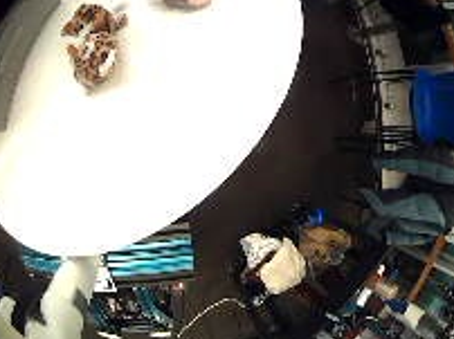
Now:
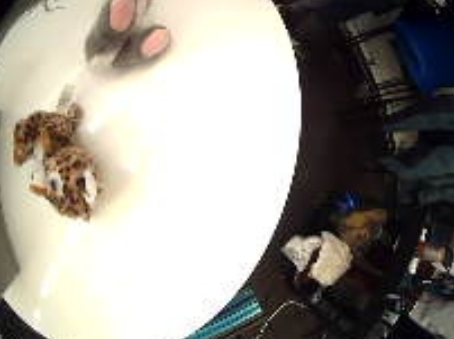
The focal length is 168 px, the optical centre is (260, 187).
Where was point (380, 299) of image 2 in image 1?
[319, 318]
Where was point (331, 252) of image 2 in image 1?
[286, 259]
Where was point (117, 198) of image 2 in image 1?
[119, 89]
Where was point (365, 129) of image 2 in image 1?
[357, 162]
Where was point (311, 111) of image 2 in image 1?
[312, 125]
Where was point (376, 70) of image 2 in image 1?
[388, 114]
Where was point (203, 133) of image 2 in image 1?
[203, 69]
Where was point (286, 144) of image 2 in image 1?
[266, 107]
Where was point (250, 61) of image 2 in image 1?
[262, 38]
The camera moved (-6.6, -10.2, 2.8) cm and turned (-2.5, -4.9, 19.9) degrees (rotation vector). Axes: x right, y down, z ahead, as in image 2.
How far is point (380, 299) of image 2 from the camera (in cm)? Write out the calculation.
Match in image 1: (319, 318)
Lens distortion: too large to triangulate
Depth by eye ≈ 60.2 cm
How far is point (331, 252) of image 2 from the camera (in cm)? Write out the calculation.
Match in image 1: (286, 259)
Lens distortion: too large to triangulate
Depth by eye ≈ 103.6 cm
